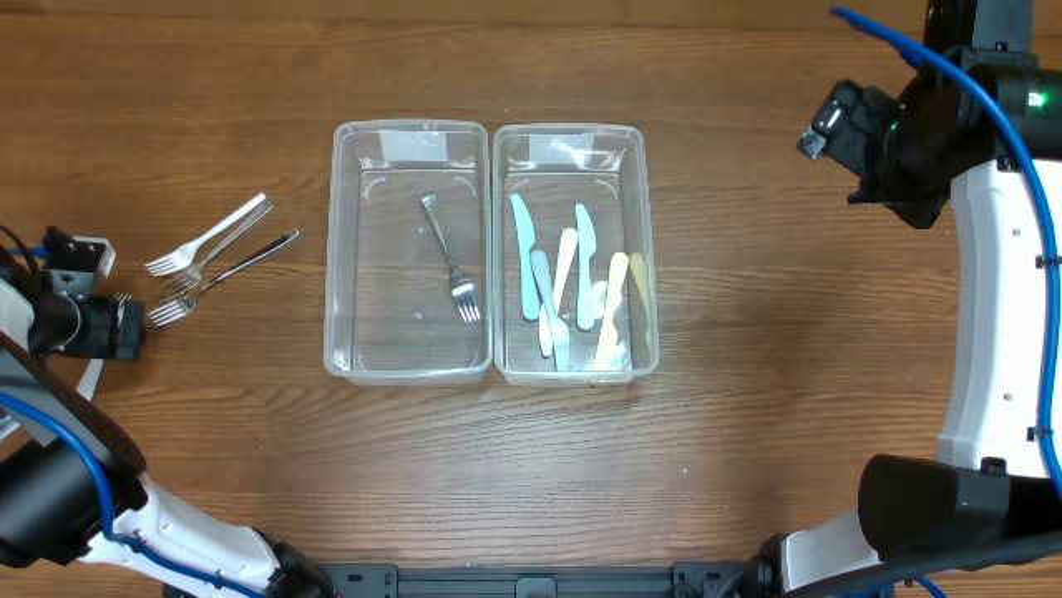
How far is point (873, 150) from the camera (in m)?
0.599
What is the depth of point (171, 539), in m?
0.554
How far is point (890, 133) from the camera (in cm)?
57.4
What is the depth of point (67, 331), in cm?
75.3
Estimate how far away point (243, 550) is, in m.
0.644
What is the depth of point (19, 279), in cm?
64.0
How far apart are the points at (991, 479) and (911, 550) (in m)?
0.091
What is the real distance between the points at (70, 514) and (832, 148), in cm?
60.8
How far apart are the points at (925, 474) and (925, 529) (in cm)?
3.1
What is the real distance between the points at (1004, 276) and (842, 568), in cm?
27.6
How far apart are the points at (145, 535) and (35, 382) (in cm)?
13.8
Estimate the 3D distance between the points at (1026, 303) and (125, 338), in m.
0.817
